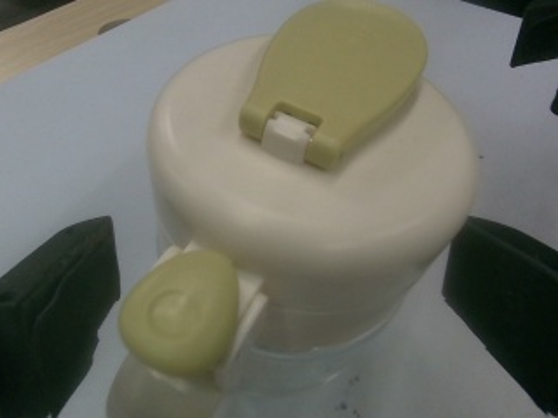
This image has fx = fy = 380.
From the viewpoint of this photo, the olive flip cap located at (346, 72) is 8.5 cm away.
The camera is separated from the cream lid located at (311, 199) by 7.4 cm.
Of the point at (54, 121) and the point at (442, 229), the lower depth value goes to the point at (442, 229).
